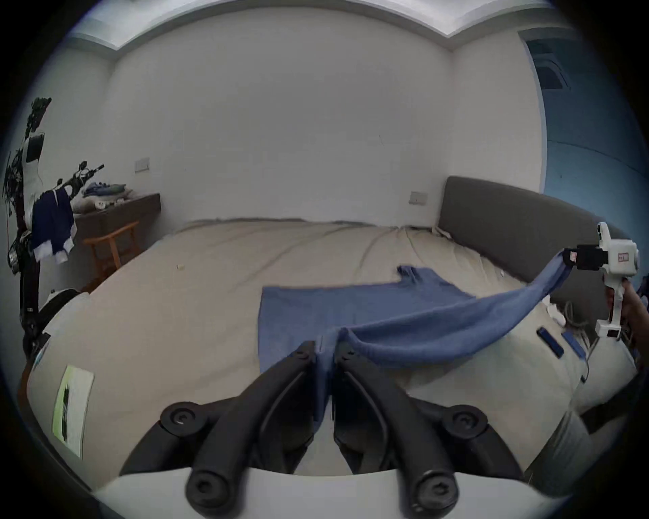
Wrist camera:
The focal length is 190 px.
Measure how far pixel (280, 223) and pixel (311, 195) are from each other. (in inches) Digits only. 11.5
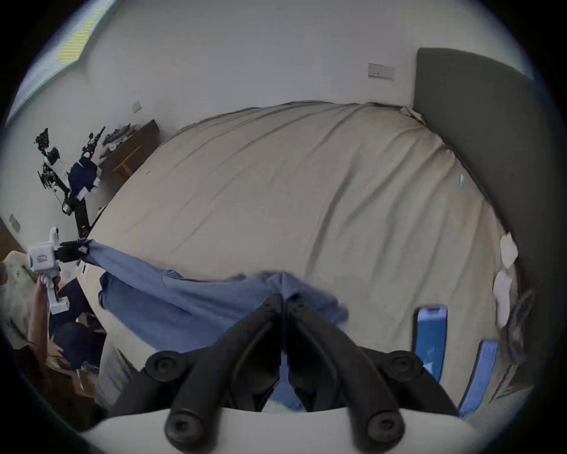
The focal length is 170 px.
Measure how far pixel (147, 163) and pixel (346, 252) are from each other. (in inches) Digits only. 53.5
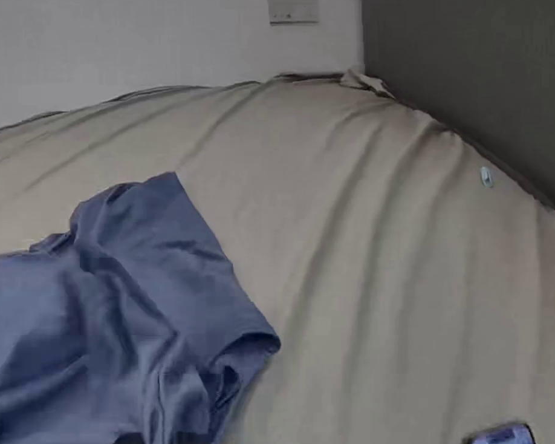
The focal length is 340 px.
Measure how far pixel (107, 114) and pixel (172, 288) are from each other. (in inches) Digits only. 34.0
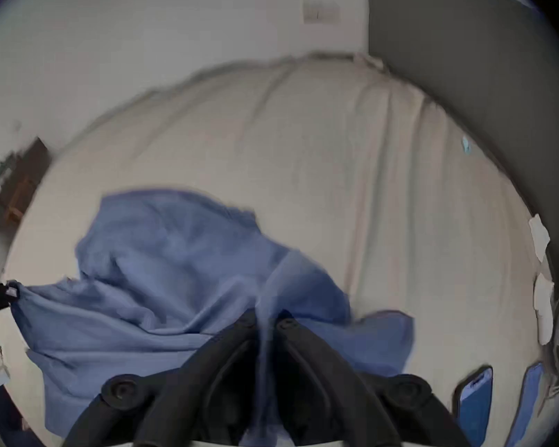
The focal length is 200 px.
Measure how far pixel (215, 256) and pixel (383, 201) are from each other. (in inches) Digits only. 9.4
